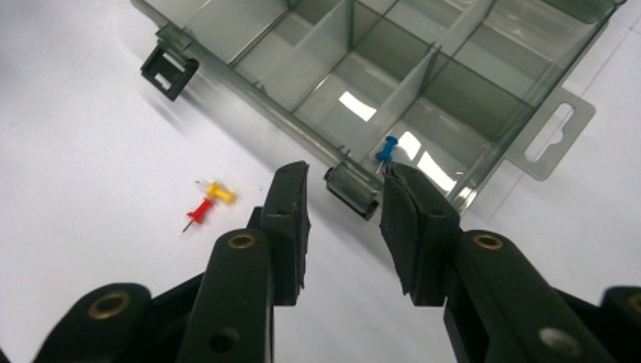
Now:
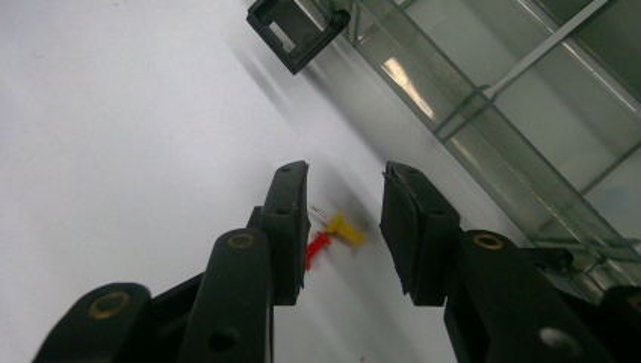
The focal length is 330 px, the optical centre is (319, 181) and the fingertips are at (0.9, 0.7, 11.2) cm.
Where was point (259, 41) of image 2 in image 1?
[151, 86]
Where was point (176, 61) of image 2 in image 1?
[105, 109]
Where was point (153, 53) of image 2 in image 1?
[90, 107]
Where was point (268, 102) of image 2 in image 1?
[169, 125]
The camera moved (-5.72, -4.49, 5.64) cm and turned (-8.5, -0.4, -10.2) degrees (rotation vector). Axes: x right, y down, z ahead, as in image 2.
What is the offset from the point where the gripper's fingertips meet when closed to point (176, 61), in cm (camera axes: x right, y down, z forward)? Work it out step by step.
Match in image 1: (105, 109)
Lens distortion: small
With the camera's turn undone = (105, 109) rotated by (8.5, 0.4, 10.2) degrees = (118, 17)
Shift in x = 118 - 176 = -58 px
Pixels from centre = 118 - 319 = -201 px
Depth = (focal length × move right - pixels from centre × move ahead) / shift = (330 × (-5.72) - (-201) × 5.64) / (-58) = (-1887.6 - (-1133.64)) / (-58) = -753.96 / (-58) = 13.0 cm
Right of the camera = (x - centre x) × depth / focal length = (176 - 319) × 13.0 / 330 = -5.6 cm
Down from the camera = (y - centre y) × depth / focal length = (61 - 181) × 13.0 / 330 = -4.7 cm
From the fingertips = (right, down, depth) - fingertips = (-5.6, -4.7, 13.0) - (0.9, 0.7, 11.2) = (-6.5, -5.4, 1.8) cm
Would the fingertips close on that exact spot? no
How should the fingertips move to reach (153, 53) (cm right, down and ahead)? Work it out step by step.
Match in image 1: (90, 107)
Lens distortion: small
With the camera's turn undone = (90, 107) rotated by (8.5, 0.4, 10.2) degrees = (103, 12)
Shift in x = 103 - 153 = -50 px
Pixels from centre = 103 - 319 = -216 px
Depth = (focal length × move right - pixels from centre × move ahead) / shift = (330 × (-5.72) - (-216) × 5.64) / (-50) = (-1887.6 - (-1218.24)) / (-50) = -669.36 / (-50) = 13.4 cm
Right of the camera = (x - centre x) × depth / focal length = (153 - 319) × 13.4 / 330 = -6.7 cm
Down from the camera = (y - centre y) × depth / focal length = (53 - 181) × 13.4 / 330 = -5.2 cm
From the fingertips = (right, down, depth) - fingertips = (-6.7, -5.2, 13.4) - (0.9, 0.7, 11.2) = (-7.6, -5.9, 2.2) cm
Would the fingertips close on that exact spot? no
